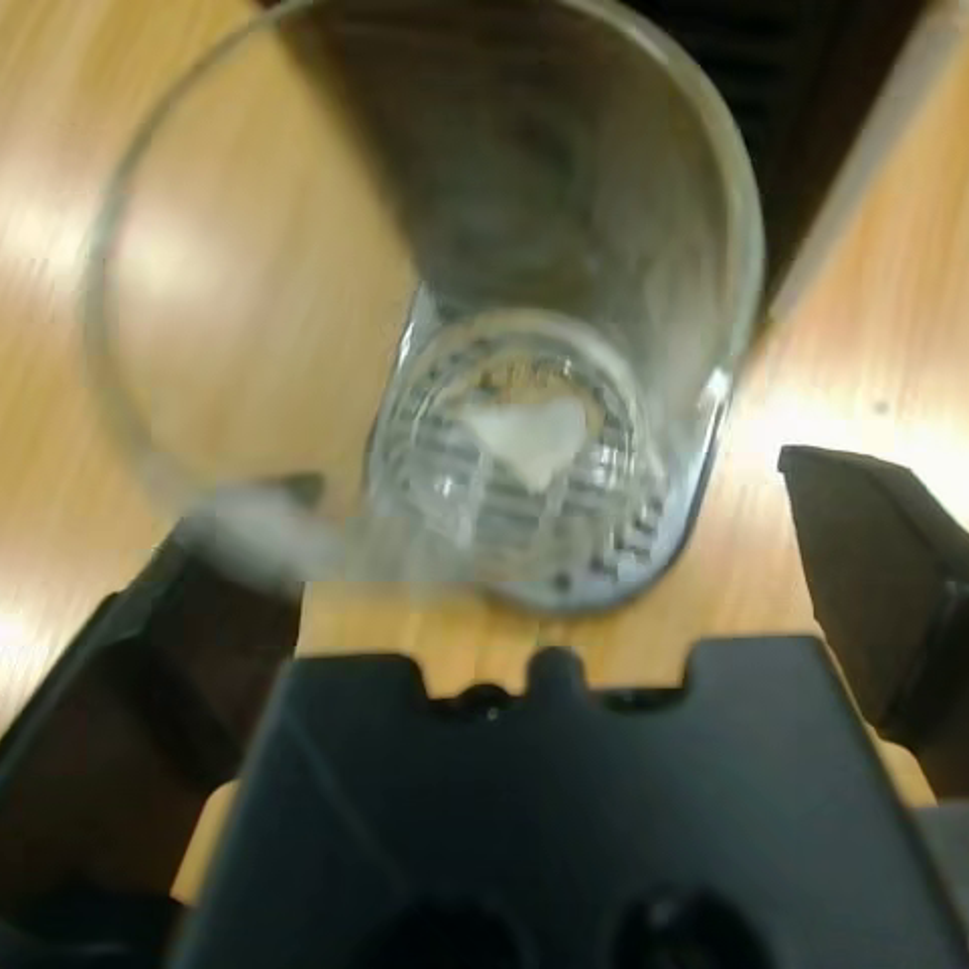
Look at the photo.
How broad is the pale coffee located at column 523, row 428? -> 0.024 meters
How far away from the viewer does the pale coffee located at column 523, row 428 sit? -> 0.143 meters
